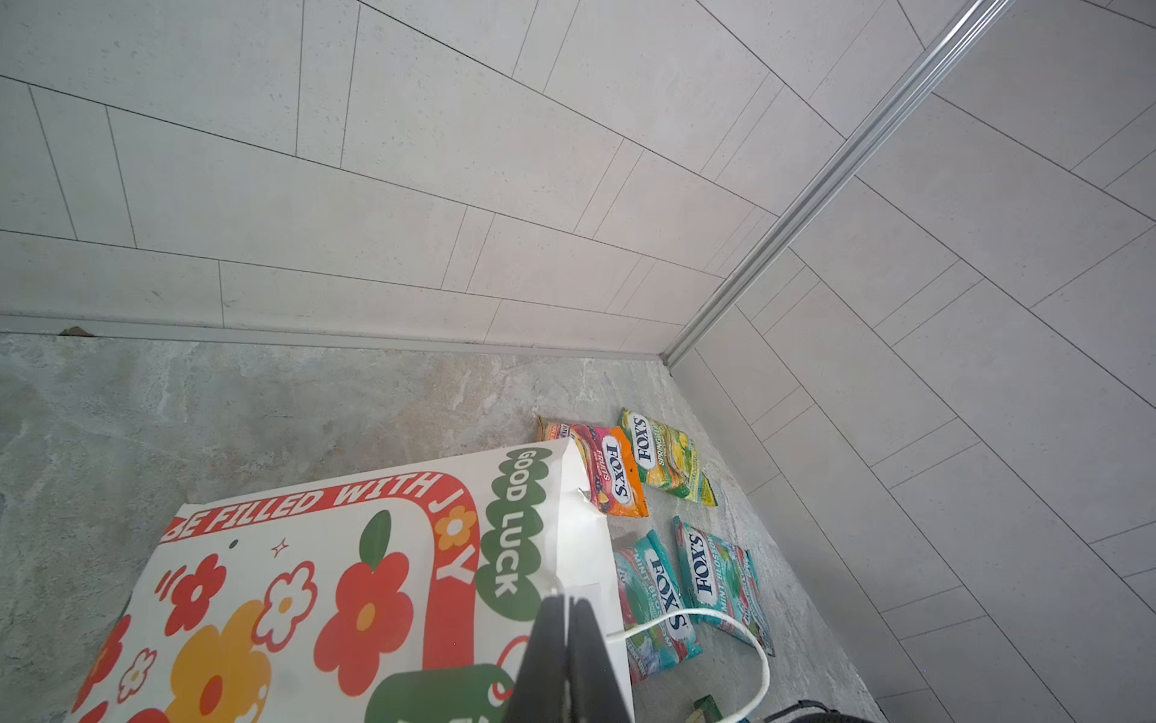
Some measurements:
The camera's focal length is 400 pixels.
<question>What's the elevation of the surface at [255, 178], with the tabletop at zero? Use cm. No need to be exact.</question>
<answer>16 centimetres</answer>
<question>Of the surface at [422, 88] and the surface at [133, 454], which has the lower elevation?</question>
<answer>the surface at [133, 454]</answer>
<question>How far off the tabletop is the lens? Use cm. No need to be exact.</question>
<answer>42 centimetres</answer>
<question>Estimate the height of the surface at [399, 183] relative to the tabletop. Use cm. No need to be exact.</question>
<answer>20 centimetres</answer>
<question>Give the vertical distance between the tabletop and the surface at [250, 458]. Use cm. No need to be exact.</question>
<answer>0 centimetres</answer>
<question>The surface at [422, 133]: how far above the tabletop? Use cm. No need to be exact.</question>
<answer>25 centimetres</answer>
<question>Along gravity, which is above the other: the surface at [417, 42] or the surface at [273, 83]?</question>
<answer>the surface at [417, 42]</answer>
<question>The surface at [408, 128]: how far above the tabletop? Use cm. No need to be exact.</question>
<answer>25 centimetres</answer>
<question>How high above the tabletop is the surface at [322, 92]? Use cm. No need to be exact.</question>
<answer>25 centimetres</answer>
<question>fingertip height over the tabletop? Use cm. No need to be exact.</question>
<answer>33 centimetres</answer>
